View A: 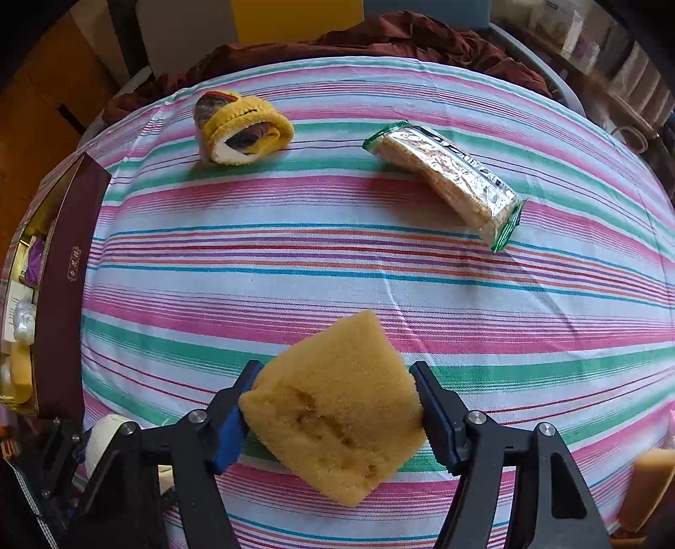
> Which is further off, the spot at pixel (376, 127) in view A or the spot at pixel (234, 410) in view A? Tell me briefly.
The spot at pixel (376, 127) in view A is the more distant one.
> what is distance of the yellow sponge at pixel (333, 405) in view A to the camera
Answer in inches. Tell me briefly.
About 3.3 inches from the camera.
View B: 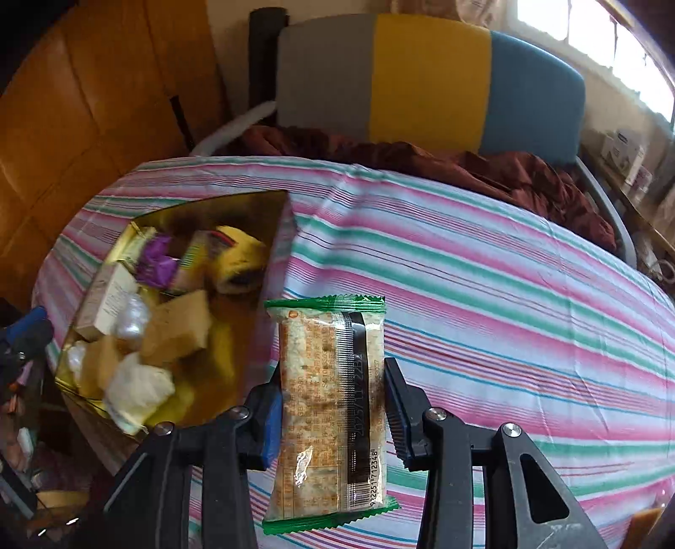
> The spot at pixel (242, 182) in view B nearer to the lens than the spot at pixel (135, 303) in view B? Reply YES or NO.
NO
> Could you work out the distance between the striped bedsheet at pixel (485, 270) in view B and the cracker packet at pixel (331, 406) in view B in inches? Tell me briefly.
Best guess: 10.0 inches.
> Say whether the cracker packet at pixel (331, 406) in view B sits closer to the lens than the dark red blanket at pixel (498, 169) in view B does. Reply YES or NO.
YES
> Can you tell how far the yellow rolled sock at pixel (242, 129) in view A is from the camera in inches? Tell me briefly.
Around 5.5 inches.
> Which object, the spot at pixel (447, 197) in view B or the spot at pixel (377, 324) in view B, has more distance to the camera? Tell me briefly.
My answer is the spot at pixel (447, 197) in view B.
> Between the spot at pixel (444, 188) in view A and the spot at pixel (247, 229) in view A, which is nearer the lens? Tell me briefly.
The spot at pixel (444, 188) in view A is nearer the lens.
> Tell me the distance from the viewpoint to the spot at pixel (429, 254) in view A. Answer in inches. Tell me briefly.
5.5 inches, roughly.
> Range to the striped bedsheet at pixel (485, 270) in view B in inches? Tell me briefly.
Depth: 10.5 inches.
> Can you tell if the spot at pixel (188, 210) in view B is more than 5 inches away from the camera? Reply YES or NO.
YES
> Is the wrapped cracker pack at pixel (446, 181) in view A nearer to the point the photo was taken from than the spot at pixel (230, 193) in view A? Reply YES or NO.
YES
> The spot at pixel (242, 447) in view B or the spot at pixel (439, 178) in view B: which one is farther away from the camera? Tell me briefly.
the spot at pixel (439, 178) in view B
